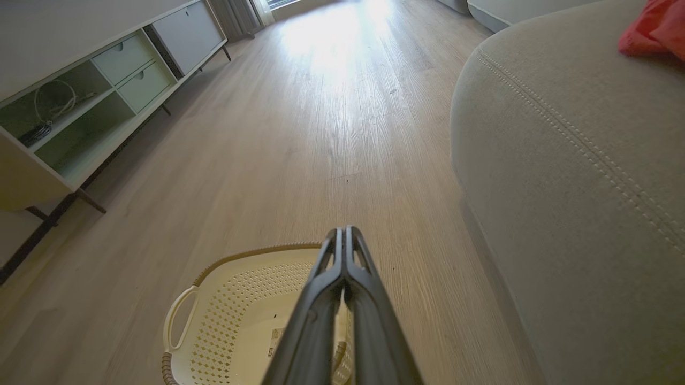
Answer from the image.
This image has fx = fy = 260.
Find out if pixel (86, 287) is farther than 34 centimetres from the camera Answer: Yes
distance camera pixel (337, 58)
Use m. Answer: 1.630 metres
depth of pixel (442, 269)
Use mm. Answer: 529 millimetres
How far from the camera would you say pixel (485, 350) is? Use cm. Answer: 41.6 centimetres
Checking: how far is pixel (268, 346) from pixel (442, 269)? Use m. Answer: 0.374 metres
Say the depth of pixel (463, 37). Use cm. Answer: 128.9 centimetres
